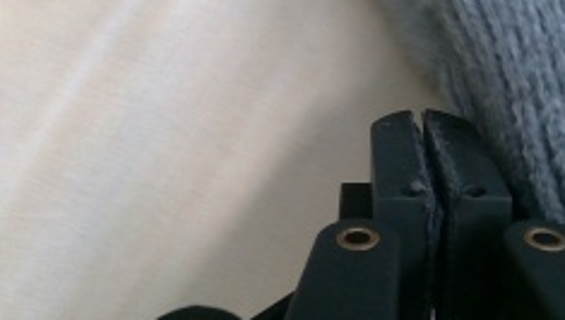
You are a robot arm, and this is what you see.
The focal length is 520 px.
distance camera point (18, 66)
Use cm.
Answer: About 13.2 cm.
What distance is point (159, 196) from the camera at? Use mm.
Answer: About 127 mm.
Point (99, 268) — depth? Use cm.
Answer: About 12.3 cm.
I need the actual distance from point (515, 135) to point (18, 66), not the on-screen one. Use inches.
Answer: About 4.4 in.
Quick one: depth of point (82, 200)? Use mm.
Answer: About 126 mm.
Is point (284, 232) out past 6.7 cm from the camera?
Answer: Yep.
